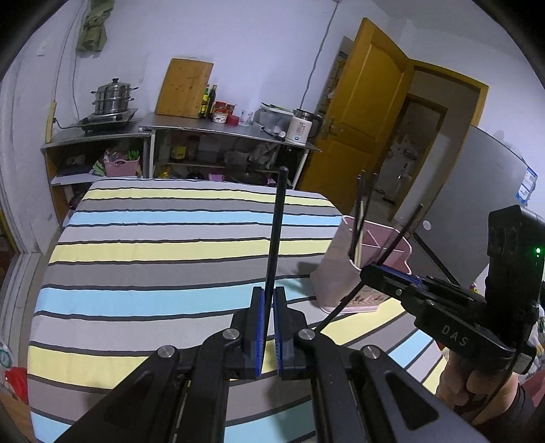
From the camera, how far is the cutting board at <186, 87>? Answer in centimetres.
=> I'd estimate 107.1 centimetres.
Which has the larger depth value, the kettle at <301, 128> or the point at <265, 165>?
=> The point at <265, 165> sits farther back.
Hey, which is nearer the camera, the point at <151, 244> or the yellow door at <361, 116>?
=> The point at <151, 244> is nearer.
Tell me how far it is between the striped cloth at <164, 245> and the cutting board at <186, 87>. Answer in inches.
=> They're about 52.2 inches apart.
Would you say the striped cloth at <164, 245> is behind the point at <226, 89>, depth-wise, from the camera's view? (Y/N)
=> N
